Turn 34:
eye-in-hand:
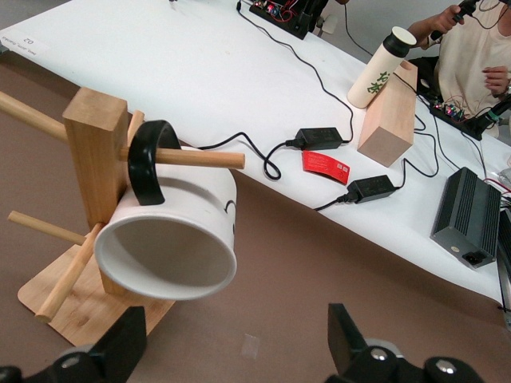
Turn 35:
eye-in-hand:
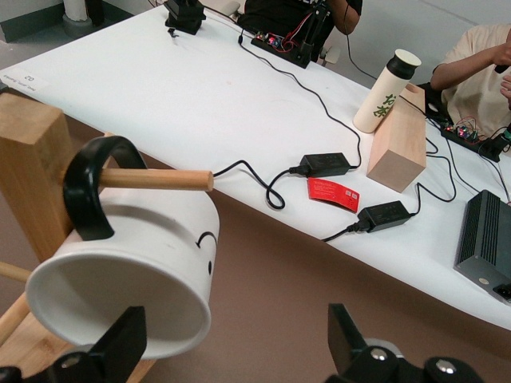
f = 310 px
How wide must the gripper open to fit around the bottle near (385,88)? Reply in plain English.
That'd be about 6.2 centimetres.
